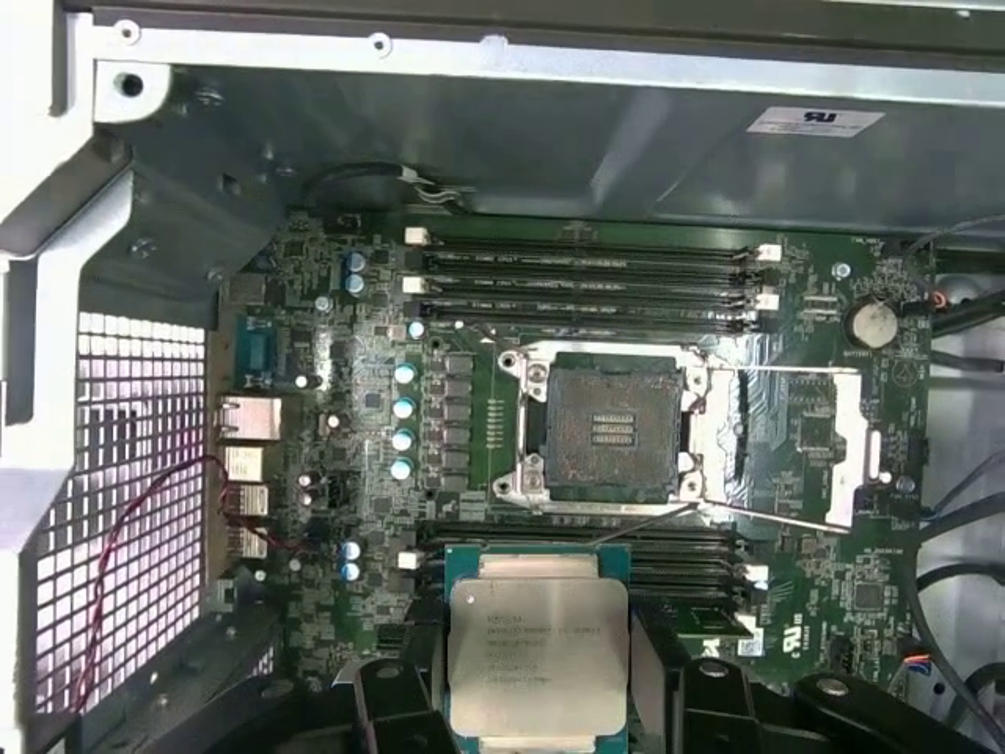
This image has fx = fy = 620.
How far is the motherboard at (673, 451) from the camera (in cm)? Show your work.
Physical size ≈ 30.2 cm
Edge pixels: (225, 448), (924, 453)
Apparent size = √((924 − 225)² + (453 − 448)²) = 699 px
Distance from the camera = focal length × physical size ÷ apparent size = 620 × 30.2 ÷ 699 = 26.8 cm
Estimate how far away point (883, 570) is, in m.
0.28
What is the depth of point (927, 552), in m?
0.29
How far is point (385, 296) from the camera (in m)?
0.27
